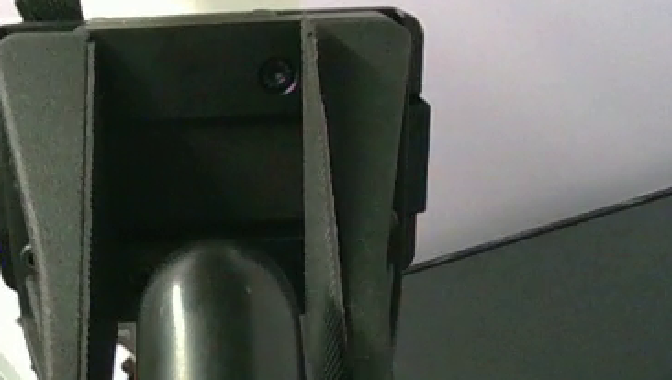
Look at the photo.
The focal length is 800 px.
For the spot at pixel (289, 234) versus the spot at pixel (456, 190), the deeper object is the spot at pixel (456, 190).
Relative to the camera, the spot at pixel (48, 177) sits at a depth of 12.9 centimetres.
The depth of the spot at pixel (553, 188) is 83.2 centimetres.
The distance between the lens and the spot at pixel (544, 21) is 75.5 centimetres.
